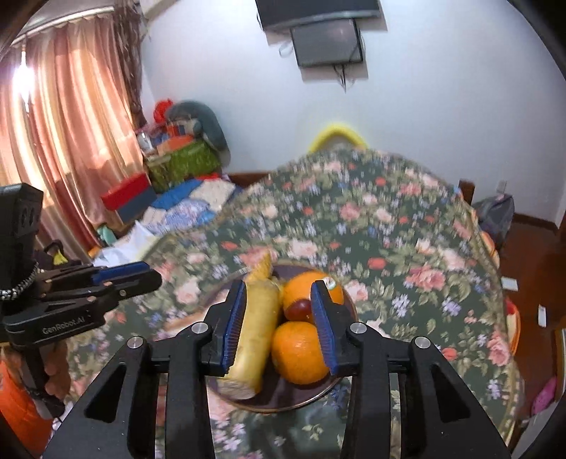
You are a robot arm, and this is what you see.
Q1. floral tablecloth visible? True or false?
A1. true

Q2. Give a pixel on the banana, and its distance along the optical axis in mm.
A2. x=255, y=332, 169mm

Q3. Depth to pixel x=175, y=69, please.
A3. Pixel x=175, y=69 sits about 1333mm away.

